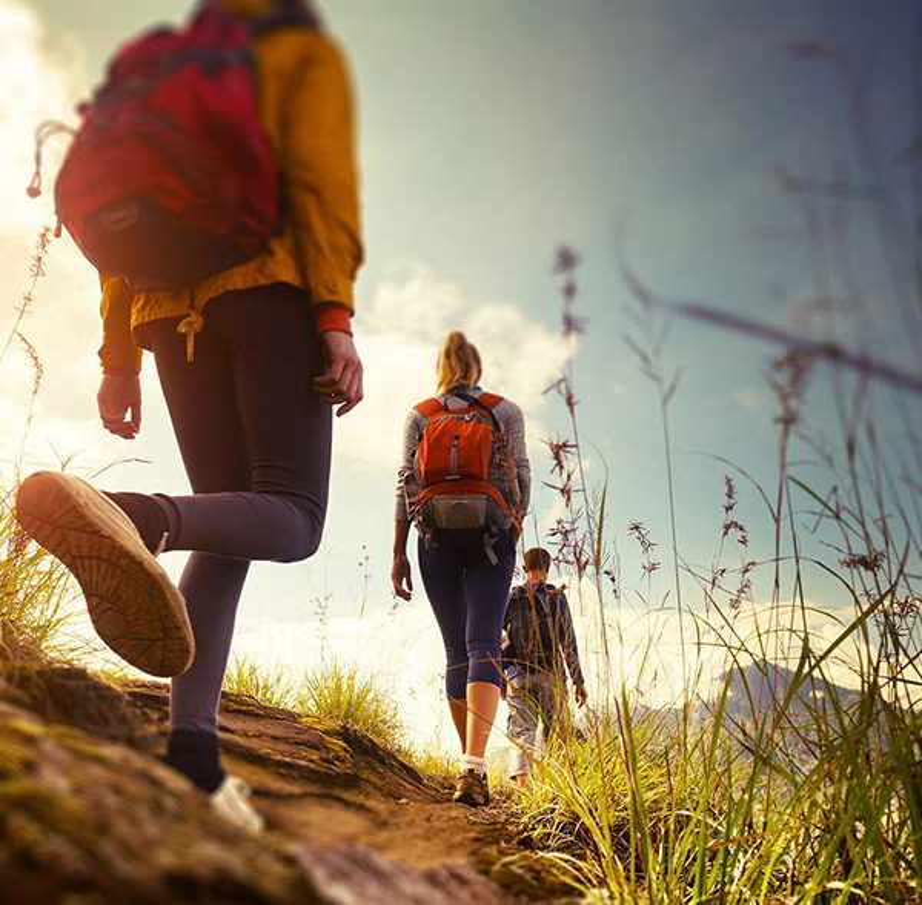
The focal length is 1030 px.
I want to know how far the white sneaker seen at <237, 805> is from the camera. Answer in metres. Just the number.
1.777
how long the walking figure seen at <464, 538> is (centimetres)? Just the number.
172.4
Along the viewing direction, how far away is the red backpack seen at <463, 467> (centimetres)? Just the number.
372.0
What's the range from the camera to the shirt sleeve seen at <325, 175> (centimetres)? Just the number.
210.7
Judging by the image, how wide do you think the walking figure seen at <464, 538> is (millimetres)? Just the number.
435
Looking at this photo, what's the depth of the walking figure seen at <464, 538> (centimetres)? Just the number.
369.2
